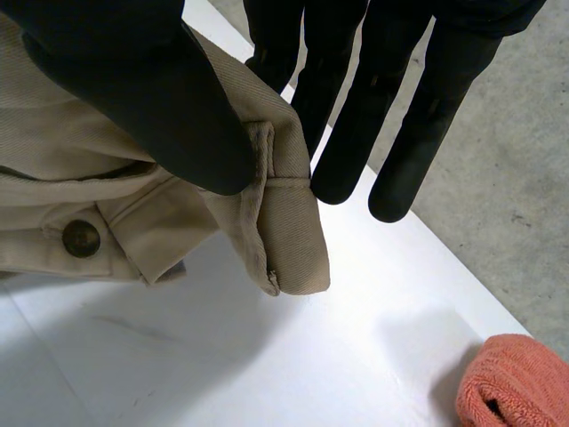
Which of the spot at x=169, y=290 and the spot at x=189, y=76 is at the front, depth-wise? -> The spot at x=189, y=76
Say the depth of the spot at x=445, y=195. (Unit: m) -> 0.561 m
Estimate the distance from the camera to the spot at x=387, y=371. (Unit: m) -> 0.264 m
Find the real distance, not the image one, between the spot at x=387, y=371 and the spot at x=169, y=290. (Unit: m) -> 0.175 m
